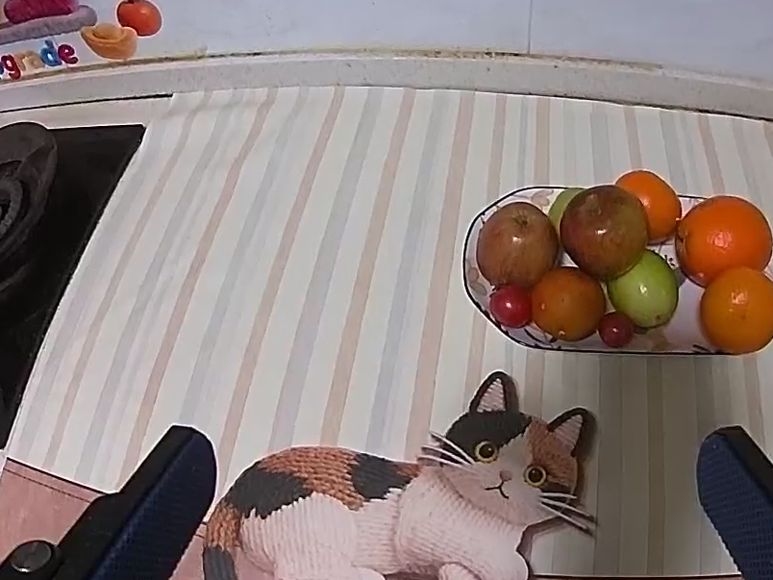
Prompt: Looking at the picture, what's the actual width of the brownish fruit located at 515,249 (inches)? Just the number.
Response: 2.5

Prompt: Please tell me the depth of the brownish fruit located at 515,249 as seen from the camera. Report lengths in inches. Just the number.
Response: 16.6

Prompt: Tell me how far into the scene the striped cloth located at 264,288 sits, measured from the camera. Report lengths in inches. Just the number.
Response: 19.1

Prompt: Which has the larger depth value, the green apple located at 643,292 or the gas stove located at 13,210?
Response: gas stove

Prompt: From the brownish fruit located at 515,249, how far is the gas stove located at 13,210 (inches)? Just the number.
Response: 21.1

